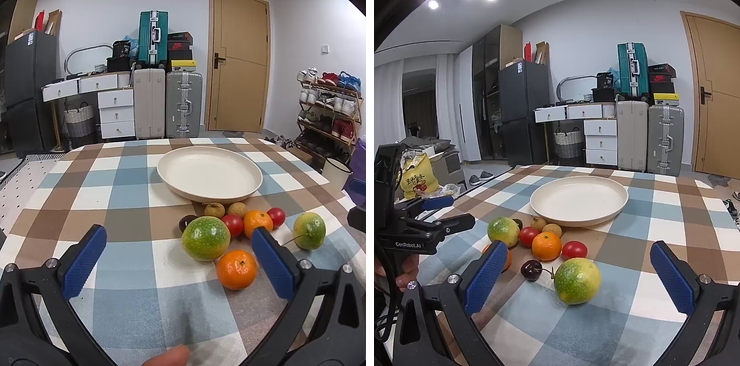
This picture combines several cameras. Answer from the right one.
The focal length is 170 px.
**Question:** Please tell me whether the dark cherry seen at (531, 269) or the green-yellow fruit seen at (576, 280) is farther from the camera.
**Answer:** The dark cherry.

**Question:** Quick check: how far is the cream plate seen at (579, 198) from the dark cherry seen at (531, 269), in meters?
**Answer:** Approx. 0.256 meters.

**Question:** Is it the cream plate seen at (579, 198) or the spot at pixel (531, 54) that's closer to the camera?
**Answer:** The cream plate seen at (579, 198).

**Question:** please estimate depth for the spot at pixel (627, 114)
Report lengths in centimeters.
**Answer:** Approx. 160.9 centimeters.

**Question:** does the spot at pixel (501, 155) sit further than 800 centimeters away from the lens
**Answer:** No.

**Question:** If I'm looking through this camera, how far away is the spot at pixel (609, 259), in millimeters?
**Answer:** Approx. 236 millimeters.

